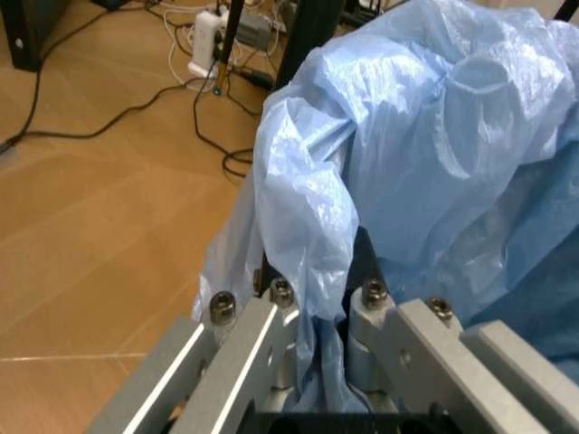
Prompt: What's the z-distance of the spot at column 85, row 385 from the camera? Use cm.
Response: Roughly 45.8 centimeters from the viewpoint.

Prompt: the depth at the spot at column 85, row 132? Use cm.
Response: About 76.2 centimeters.

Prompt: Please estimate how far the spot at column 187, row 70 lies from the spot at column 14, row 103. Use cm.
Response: Close to 52.1 centimeters.

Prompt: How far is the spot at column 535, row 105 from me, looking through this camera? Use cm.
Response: Looks like 11.2 centimeters.

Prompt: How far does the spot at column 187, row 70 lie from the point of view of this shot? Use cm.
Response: Roughly 110.2 centimeters.

